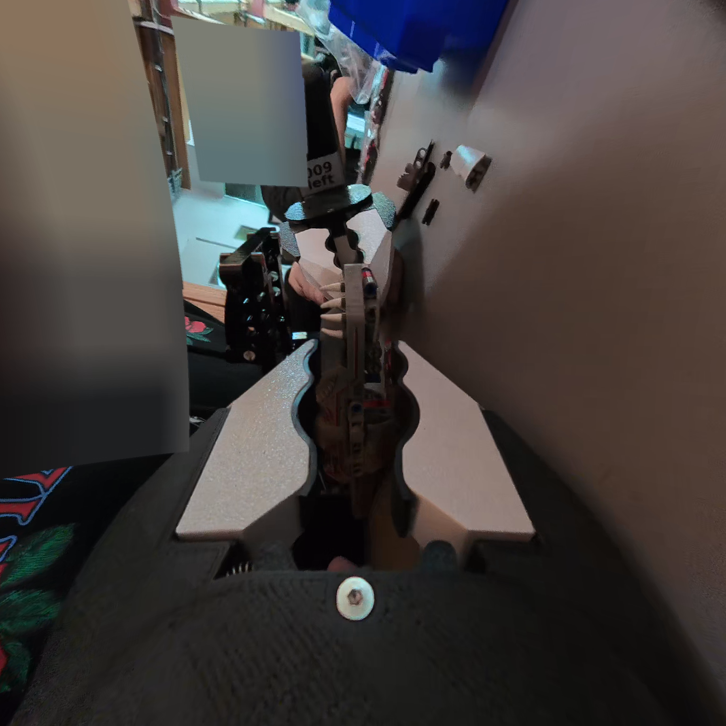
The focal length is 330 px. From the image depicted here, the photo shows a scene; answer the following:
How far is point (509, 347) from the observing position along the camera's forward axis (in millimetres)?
115

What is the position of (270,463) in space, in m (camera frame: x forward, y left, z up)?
(0.075, 0.022, -0.023)

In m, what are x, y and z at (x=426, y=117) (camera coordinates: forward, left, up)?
(0.300, -0.056, 0.220)

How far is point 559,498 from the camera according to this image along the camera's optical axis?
0.069m

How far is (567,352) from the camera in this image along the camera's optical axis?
0.090 meters

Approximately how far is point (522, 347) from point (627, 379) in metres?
0.037

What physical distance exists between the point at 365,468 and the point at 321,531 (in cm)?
9.2

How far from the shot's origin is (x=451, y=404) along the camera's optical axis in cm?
9.5

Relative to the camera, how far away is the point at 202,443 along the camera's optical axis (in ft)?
0.262

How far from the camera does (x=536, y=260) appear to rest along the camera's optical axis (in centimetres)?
11.2

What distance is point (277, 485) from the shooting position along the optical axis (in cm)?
7.0

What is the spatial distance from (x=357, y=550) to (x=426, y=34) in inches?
12.23

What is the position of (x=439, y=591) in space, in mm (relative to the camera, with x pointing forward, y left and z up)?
(50, -12, -35)

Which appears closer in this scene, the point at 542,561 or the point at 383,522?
the point at 542,561

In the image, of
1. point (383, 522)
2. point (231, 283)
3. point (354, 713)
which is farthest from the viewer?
point (383, 522)

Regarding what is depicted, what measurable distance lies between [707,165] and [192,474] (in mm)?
124

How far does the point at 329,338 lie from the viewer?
0.150 m

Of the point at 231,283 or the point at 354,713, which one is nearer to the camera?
the point at 354,713

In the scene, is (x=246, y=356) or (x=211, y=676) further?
(x=246, y=356)

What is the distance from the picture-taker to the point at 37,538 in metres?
0.171

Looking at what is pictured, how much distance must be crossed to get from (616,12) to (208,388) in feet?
1.060

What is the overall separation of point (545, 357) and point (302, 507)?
3.15 inches

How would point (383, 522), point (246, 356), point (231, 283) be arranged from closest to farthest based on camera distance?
point (231, 283) → point (246, 356) → point (383, 522)
